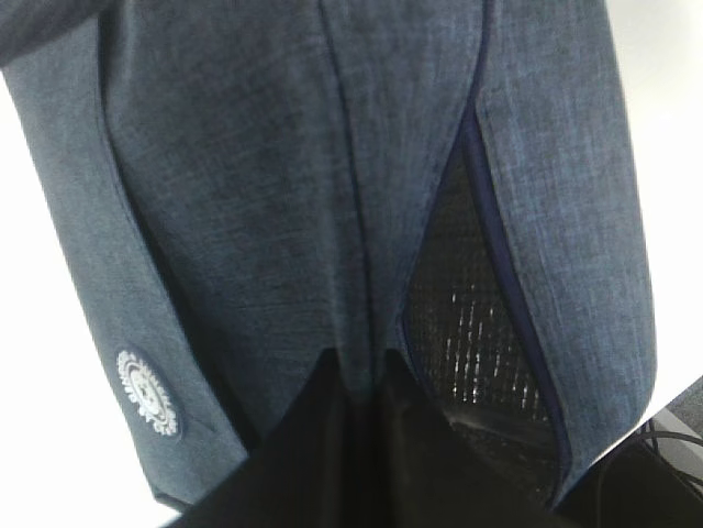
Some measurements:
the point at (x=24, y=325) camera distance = 12.3 in
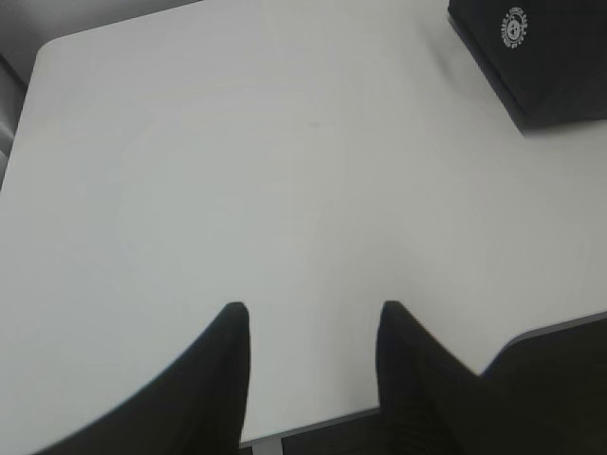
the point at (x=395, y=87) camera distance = 16.8 in
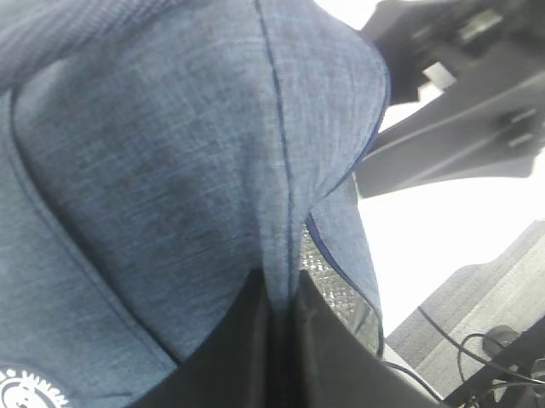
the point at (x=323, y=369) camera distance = 2.7 in
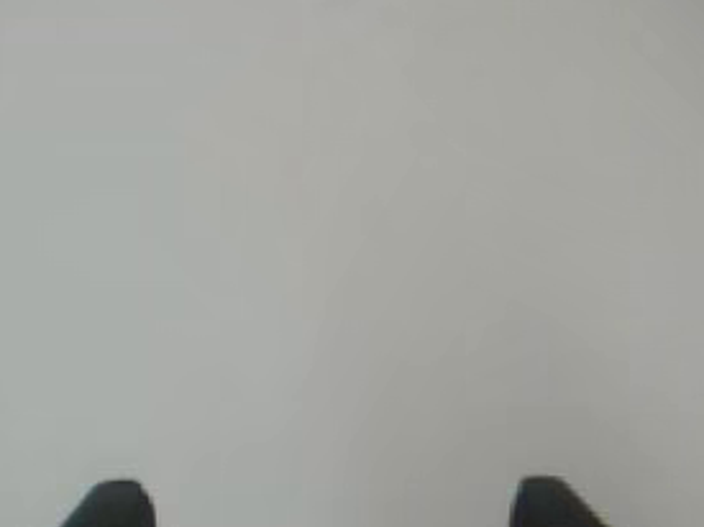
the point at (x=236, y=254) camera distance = 14.3 in
